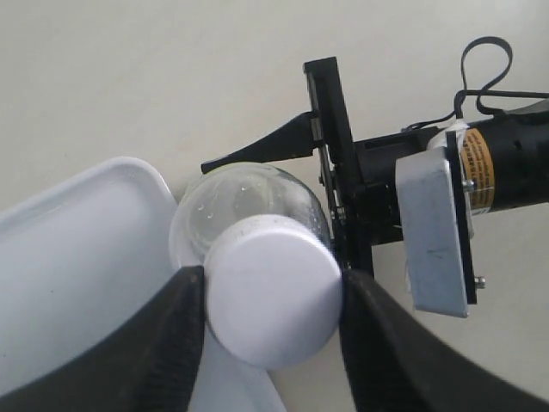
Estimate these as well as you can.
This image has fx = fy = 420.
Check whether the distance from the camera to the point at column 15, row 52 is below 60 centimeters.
yes
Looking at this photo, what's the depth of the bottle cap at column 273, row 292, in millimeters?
Close to 101 millimeters.
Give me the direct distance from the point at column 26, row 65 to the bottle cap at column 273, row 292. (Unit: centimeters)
Around 31.9 centimeters, point to point.
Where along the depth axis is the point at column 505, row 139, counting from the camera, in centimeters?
I'd say 23.5 centimeters.
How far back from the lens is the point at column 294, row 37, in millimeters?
Somewhere near 348 millimeters.
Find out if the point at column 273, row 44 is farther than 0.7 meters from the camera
no
